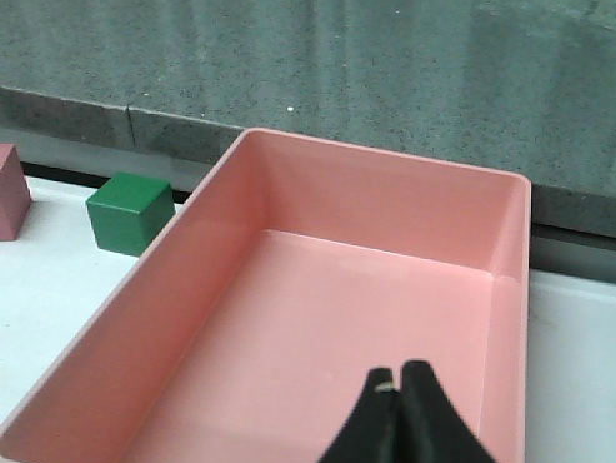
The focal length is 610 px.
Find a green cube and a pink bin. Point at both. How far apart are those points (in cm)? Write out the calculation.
Green cube: at (131, 207), depth ≈ 50.3 cm
Pink bin: at (317, 263), depth ≈ 53.5 cm
Difference in the image plane ≈ 15.4 cm
Depth difference = 53.5 − 50.3 = 3.2 cm
Total distance = √(difference in the image plane² + depth difference²) = √(15.4² + 3.2²) = 15.7 cm
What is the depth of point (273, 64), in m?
0.630
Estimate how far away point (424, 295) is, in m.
0.519
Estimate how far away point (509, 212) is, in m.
0.507
